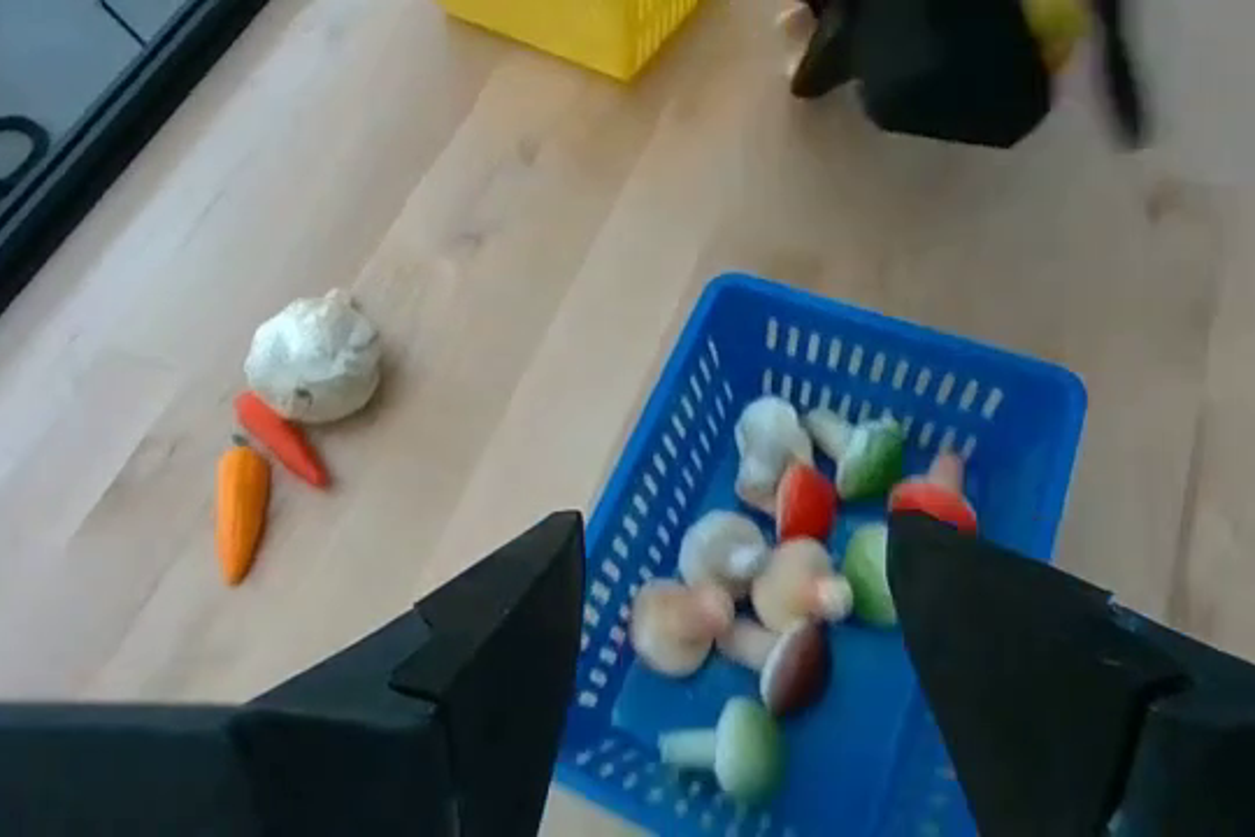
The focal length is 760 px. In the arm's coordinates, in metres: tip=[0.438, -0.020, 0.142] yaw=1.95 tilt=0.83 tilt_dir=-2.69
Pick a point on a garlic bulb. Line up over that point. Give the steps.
Garlic bulb: at (314, 352)
Where the gripper would land: (738, 697)
Error right in the image ≈ -0.144 m
Error up in the image ≈ 0.114 m
Image right, in the arm's axes = (cos(yaw), sin(yaw)) = (cos(1.95), sin(1.95)) = (-0.370, 0.929)
Image up, in the arm's axes = (-sin(yaw), cos(yaw)) = (-0.929, -0.370)
Move = error right × image right + error up × image up = -0.144 × (-0.370, 0.929) + 0.114 × (-0.929, -0.370) = (-0.053, -0.176) m
New position = tip + move = (0.438, -0.020) + (-0.053, -0.176) = (0.385, -0.196) m
Distance to move = √((-0.053)² + (-0.176)²) = 0.184 m
Already lined up (within 0.02 m)? 0.184 ≥ 0.02, so no
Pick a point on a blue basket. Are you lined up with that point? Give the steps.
Blue basket: at (684, 442)
Where the gripper would land: (738, 697)
Error right in the image ≈ -0.014 m
Error up in the image ≈ 0.073 m
Image right, in the arm's axes = (cos(yaw), sin(yaw)) = (cos(1.95), sin(1.95)) = (-0.370, 0.929)
Image up, in the arm's axes = (-sin(yaw), cos(yaw)) = (-0.929, -0.370)
Move = error right × image right + error up × image up = -0.014 × (-0.370, 0.929) + 0.073 × (-0.929, -0.370) = (-0.063, -0.040) m
New position = tip + move = (0.438, -0.020) + (-0.063, -0.040) = (0.375, -0.060) m
Distance to move = √((-0.063)² + (-0.040)²) = 0.075 m
Lined up (within 0.02 m)? 0.075 ≥ 0.02, so no
